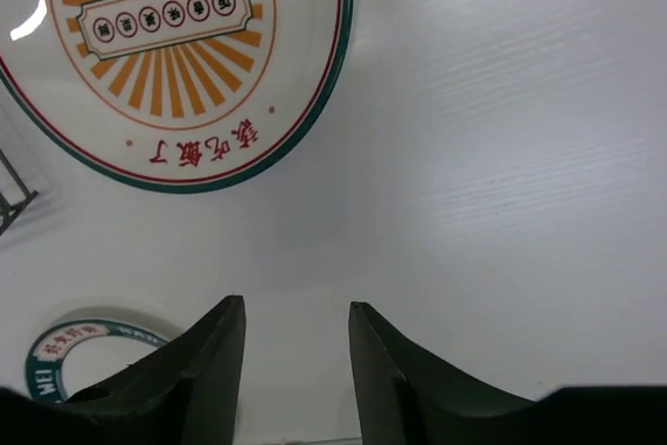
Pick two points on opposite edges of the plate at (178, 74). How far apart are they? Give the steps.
Real size ≈ 19.3 cm
Edges: (0, 75), (338, 75)
Size in the image = 338 − 0 = 338 px
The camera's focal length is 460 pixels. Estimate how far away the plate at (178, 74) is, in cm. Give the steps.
Depth = focal length × real size ÷ size in the image = 460 × 19.3 ÷ 338 = 26.3 cm
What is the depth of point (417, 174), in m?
0.262
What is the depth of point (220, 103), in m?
0.257
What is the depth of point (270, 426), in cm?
38.1
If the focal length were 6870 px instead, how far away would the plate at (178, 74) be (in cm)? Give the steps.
Depth = focal length × real size ÷ size in the image = 6870 × 19.3 ÷ 338 = 392.3 cm
